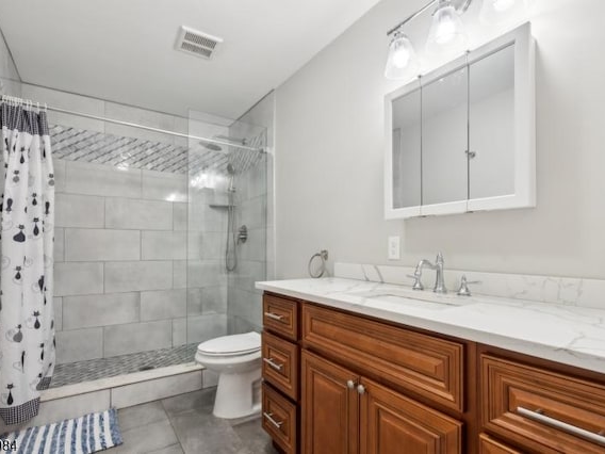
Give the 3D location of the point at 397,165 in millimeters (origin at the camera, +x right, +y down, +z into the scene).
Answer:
(485, -312, 1708)

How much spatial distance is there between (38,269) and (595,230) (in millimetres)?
2837

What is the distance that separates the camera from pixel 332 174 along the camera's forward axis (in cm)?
218

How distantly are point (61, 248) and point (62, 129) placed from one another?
1.02m

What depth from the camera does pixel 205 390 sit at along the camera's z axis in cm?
257

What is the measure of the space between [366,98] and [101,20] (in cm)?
165

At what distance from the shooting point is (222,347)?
2.19 metres

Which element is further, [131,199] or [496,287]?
[131,199]

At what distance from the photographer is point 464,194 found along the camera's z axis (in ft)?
4.62

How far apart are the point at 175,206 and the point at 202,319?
1216 mm

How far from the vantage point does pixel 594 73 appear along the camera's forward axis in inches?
42.8

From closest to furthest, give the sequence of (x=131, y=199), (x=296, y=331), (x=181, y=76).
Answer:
(x=296, y=331) < (x=181, y=76) < (x=131, y=199)

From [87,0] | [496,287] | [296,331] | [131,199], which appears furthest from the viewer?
[131,199]

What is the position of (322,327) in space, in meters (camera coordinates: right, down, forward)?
(0.08, 0.41, 1.39)

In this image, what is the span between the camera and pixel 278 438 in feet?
5.43

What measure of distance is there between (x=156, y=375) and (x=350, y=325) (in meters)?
1.89

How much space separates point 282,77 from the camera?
2.68 m

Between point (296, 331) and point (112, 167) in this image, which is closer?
point (296, 331)

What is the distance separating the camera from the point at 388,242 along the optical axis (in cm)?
178

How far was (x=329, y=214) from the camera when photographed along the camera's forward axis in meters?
2.20

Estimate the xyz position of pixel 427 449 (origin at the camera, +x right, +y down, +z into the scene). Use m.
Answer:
(0.35, 0.62, 0.95)

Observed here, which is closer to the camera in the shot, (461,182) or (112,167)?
(461,182)

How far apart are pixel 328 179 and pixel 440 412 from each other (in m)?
1.54
